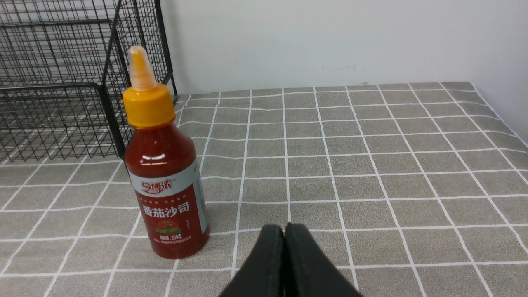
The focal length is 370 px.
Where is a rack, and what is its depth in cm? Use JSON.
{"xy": [68, 37], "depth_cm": 54.3}
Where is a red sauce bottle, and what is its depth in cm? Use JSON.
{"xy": [160, 154], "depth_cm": 27.3}
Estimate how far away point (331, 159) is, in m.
0.440
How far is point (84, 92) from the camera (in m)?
0.588
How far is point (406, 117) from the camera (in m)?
0.512
